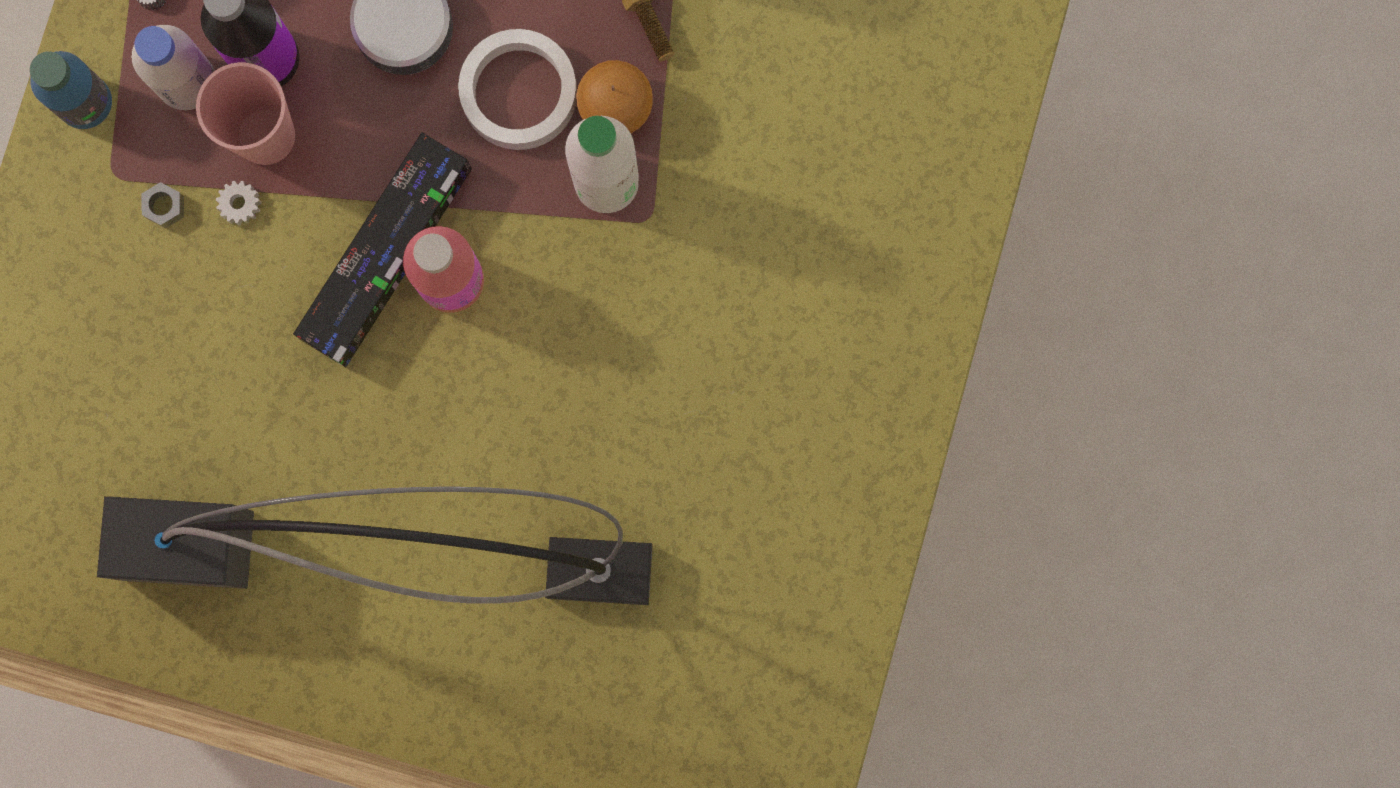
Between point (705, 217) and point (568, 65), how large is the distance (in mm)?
174

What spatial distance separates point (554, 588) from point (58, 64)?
0.589 m

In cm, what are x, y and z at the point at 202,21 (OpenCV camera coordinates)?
(-40.2, -30.1, 180.7)

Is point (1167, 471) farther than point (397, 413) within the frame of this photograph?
Yes

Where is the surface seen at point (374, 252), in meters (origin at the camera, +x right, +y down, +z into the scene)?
(-0.273, -0.119, 1.875)

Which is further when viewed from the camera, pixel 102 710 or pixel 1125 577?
pixel 1125 577

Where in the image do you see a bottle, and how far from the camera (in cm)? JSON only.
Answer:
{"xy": [70, 89], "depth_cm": 184.4}

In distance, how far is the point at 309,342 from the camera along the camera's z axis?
1.866m

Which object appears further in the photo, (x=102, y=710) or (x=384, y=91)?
(x=384, y=91)

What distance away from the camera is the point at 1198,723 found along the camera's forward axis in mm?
2606

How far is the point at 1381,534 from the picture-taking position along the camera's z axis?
263.1 cm

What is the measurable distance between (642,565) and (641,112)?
0.380 metres

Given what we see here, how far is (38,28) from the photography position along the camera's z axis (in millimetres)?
2707

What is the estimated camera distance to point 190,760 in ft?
8.541

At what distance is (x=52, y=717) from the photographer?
261.0cm

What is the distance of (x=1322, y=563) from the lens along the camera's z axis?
8.619 ft

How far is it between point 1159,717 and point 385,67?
4.100 ft

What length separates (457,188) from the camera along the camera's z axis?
6.271 ft
